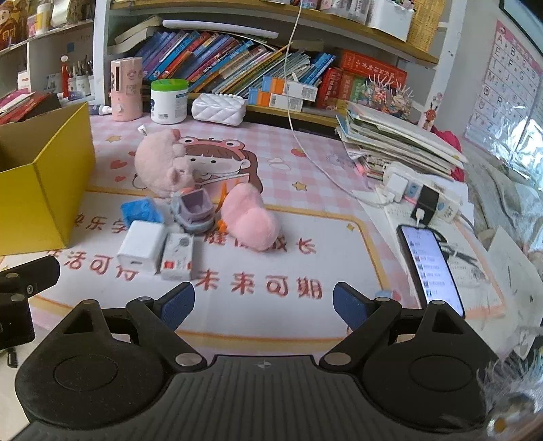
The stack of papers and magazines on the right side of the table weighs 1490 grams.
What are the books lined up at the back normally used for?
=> They are normally used for reading.
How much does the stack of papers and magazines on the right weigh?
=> The stack weighs 1490 grams.
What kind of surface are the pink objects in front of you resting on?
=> They are resting on a light tabletop with a printed pattern.
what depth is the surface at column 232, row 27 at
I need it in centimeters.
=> 51.7
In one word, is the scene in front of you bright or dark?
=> Bright
